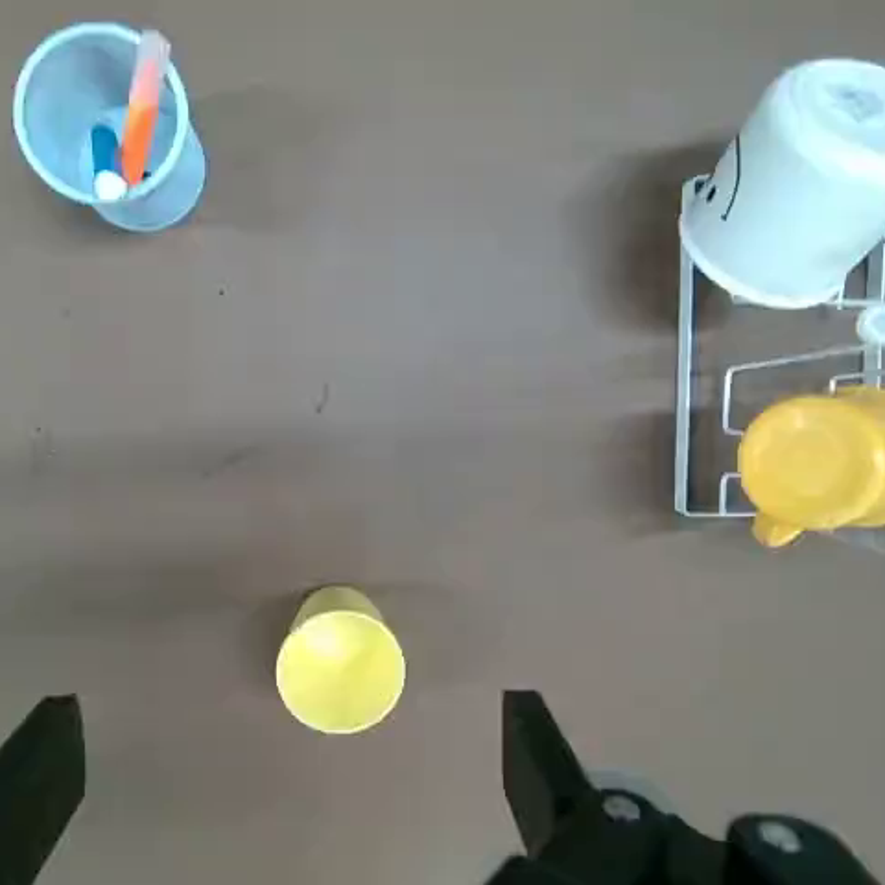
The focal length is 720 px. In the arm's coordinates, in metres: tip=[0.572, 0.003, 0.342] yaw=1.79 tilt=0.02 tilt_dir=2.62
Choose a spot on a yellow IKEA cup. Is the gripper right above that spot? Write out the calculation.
Yellow IKEA cup: pixel (340, 672)
Going straight down, the gripper lands at: (319, 477)
Error right in the picture ≈ 0.012 m
Error up in the picture ≈ -0.120 m
Picture right, in the arm's axes = (cos(yaw), sin(yaw)) = (cos(1.79), sin(1.79)) = (-0.217, 0.976)
Picture up, in the arm's axes = (-sin(yaw), cos(yaw)) = (-0.976, -0.217)
Move = error right × picture right + error up × picture up = 0.012 × (-0.217, 0.976) + (-0.120) × (-0.976, -0.217) = (0.115, 0.038) m
Goal = tip + move = (0.572, 0.003) + (0.115, 0.038) = (0.687, 0.041) m
Length of the move = √(0.115² + 0.038²) = 0.121 m
Lined up (within 0.02 m)? 0.121 ≥ 0.02, so no
